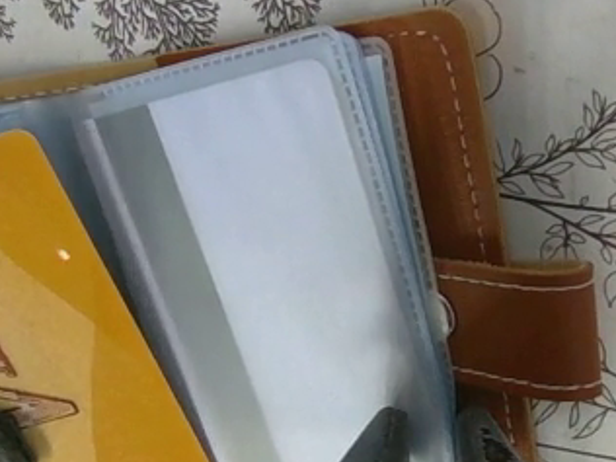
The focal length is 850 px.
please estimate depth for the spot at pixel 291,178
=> 5.5 in
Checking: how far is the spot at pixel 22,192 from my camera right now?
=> 5.9 in
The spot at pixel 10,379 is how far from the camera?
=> 6.2 in
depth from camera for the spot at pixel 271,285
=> 5.8 in
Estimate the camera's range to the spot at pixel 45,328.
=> 6.2 in
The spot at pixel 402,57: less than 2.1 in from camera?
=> no
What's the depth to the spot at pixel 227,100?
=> 5.6 in
